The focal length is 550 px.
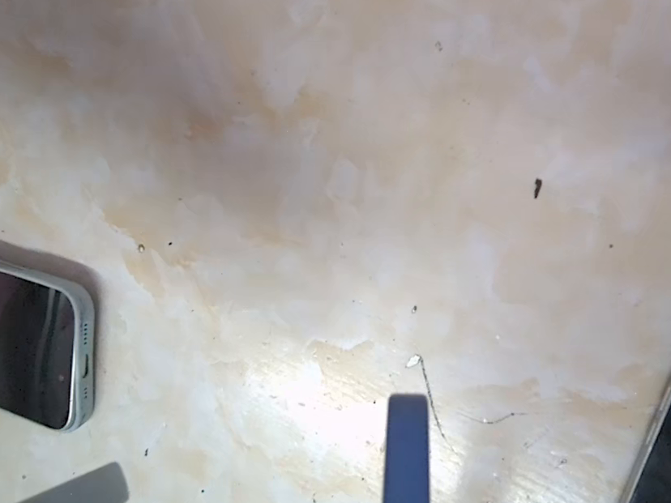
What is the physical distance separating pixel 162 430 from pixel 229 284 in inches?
3.26

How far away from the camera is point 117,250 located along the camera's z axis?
0.944ft

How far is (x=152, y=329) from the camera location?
11.15 inches

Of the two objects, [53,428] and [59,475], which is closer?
[53,428]

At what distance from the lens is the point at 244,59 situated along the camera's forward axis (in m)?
0.25

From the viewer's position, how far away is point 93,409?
30.3cm

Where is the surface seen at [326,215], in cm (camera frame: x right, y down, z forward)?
(-0.2, -1.4, 24.1)

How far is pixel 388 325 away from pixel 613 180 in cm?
10.6

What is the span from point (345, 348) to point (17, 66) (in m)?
0.21

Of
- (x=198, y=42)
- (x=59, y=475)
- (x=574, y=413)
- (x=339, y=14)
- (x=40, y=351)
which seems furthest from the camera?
(x=59, y=475)

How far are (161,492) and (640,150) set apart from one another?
0.887ft

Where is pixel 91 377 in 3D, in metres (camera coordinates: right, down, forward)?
(-0.122, 0.061, 0.297)

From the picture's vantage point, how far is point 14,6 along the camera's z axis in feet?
0.98

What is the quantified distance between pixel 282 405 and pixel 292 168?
0.333 ft

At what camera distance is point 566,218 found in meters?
0.20

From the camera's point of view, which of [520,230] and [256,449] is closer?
[520,230]

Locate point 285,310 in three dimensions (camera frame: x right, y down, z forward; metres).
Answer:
(-0.021, 0.025, 0.253)

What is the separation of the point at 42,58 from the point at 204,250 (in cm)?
12.3

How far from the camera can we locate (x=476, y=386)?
21.9cm

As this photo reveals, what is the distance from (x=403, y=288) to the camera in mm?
229

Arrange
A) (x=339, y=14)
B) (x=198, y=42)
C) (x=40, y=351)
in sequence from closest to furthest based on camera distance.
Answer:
1. (x=339, y=14)
2. (x=198, y=42)
3. (x=40, y=351)

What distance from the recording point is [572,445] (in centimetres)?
20.5

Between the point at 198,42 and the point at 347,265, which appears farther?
the point at 198,42
